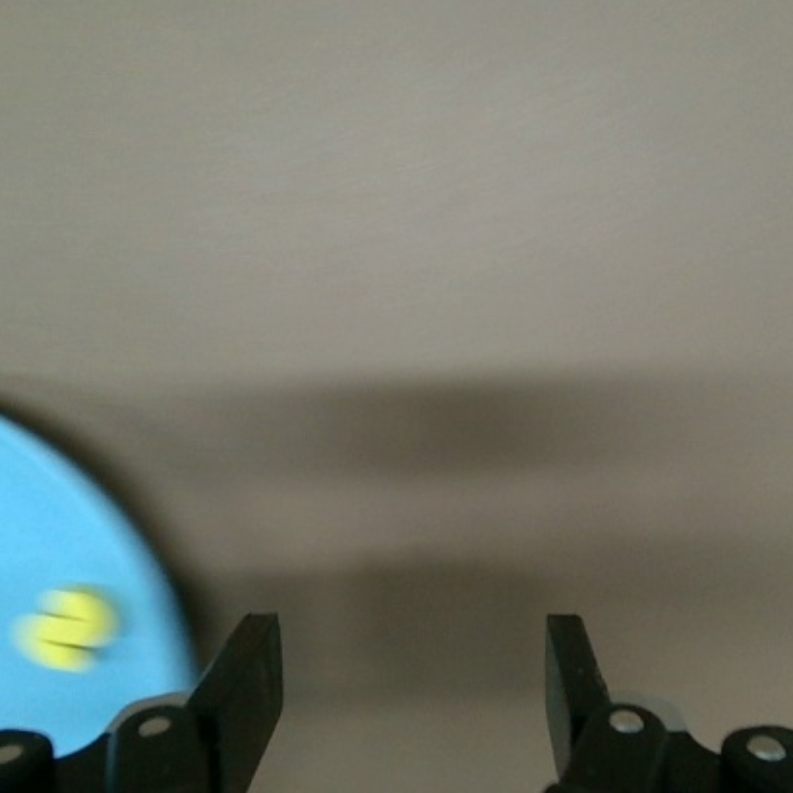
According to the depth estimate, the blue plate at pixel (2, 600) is 9.1 inches from the camera.
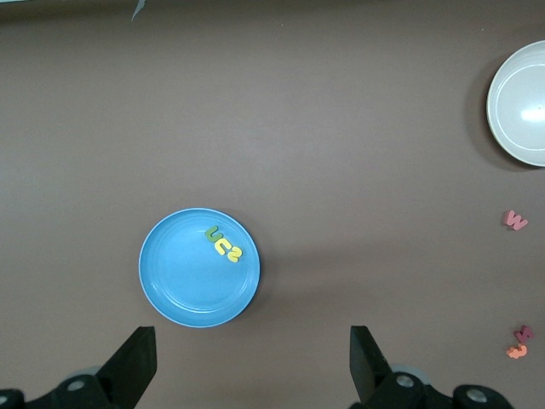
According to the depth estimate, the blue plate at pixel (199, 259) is 21.8 inches from the camera.
